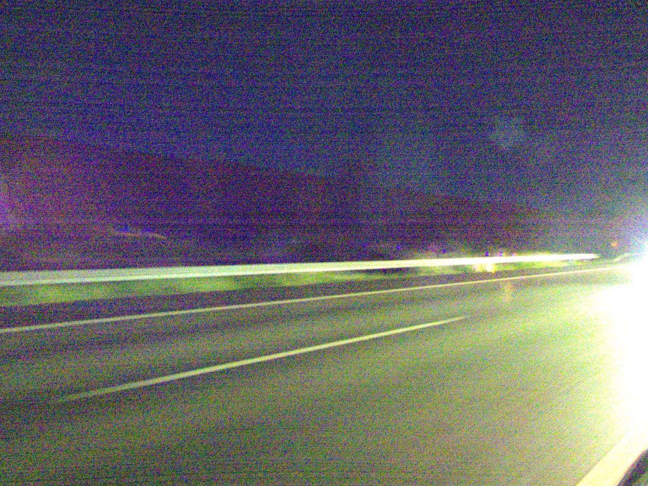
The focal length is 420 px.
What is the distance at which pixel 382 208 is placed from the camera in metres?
25.8

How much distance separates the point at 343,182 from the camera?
67.9 ft

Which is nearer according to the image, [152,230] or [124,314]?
[124,314]

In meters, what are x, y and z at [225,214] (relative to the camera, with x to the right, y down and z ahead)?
(-4.45, -1.23, 18.93)

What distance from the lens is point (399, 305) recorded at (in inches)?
387

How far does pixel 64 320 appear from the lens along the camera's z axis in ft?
24.7

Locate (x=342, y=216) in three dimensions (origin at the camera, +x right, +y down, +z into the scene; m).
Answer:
(0.92, -1.28, 20.66)

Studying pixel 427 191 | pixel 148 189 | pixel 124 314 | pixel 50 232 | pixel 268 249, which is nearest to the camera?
pixel 124 314

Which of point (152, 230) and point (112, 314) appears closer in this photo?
point (112, 314)

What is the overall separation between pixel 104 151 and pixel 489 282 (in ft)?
50.0

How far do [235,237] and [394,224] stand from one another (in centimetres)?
1162

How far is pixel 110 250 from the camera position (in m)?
14.7

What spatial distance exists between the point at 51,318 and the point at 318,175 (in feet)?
53.4

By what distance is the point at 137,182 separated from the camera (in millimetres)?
16482

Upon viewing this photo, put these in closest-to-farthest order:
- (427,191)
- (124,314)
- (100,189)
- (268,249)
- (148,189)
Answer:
(124,314)
(100,189)
(148,189)
(268,249)
(427,191)

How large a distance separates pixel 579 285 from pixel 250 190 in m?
13.9

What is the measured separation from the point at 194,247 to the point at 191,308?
8414 millimetres

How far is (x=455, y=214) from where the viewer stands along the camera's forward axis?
101 ft

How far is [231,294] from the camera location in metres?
11.3

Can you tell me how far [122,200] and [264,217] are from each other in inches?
253

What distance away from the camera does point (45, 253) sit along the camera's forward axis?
13.2 m

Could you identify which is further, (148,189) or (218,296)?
(148,189)

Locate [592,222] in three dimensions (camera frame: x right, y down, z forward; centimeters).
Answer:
(3175, -233, 4968)
